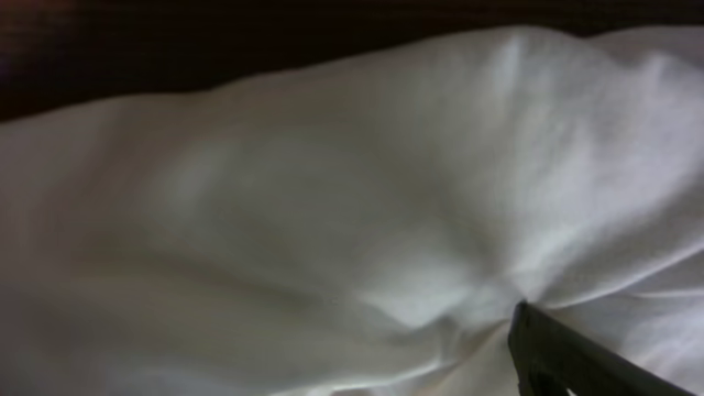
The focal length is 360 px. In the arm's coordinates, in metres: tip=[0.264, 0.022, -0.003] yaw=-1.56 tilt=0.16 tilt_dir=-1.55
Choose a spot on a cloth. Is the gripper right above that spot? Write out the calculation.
Cloth: at (284, 232)
Where the gripper would land: (349, 325)
Gap right in the image ~ -0.015 m
Gap up in the image ~ 0.029 m
Image right, in the arm's axes = (cos(yaw), sin(yaw)) = (cos(-1.56), sin(-1.56)) = (0.011, -1.000)
Image up, in the arm's axes = (-sin(yaw), cos(yaw)) = (1.000, 0.011)
Move = gap right * image right + gap up * image up = -0.015 * (0.011, -1.000) + 0.029 * (1.000, 0.011) = (0.029, 0.015) m
Goal = tip + move = (0.264, 0.022) + (0.029, 0.015) = (0.293, 0.037) m
Distance to move = sqrt(0.029**2 + 0.015**2) = 0.033 m
Lined up (within 0.02 m)? 0.033 >= 0.02, so no
